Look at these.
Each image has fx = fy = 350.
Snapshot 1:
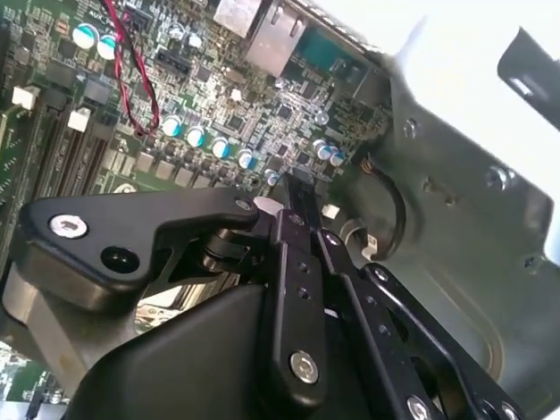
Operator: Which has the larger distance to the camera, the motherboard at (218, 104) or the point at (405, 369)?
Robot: motherboard at (218, 104)
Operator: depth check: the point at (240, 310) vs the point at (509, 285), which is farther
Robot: point at (509, 285)
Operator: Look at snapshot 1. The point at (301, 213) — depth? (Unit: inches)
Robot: 5.1
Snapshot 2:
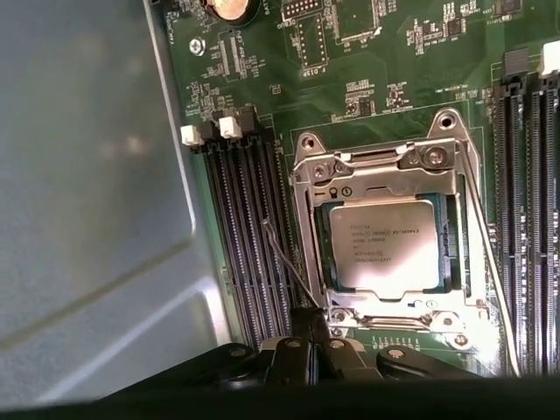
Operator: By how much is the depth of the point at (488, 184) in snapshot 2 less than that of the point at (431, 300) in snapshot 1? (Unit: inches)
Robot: 0.9
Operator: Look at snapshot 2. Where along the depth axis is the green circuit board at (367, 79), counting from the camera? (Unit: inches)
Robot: 5.4
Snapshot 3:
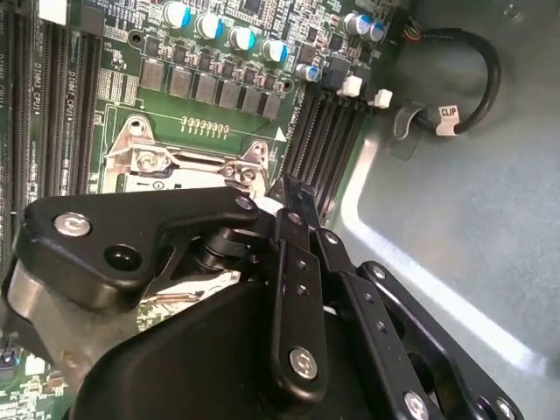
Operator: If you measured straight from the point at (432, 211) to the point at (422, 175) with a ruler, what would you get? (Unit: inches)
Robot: 0.7
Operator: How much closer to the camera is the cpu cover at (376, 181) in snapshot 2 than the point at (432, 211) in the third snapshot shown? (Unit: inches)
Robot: 1.0
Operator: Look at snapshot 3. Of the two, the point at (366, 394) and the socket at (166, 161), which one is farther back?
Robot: socket at (166, 161)
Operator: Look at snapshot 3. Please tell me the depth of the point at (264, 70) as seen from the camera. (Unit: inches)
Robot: 6.0
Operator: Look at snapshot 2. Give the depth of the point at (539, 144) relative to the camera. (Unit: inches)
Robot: 4.7
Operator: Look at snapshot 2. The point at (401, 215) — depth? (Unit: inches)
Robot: 5.5
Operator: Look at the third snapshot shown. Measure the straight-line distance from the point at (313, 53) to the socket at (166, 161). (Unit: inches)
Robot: 3.2
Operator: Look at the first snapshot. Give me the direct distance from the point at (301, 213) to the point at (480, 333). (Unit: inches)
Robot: 3.1
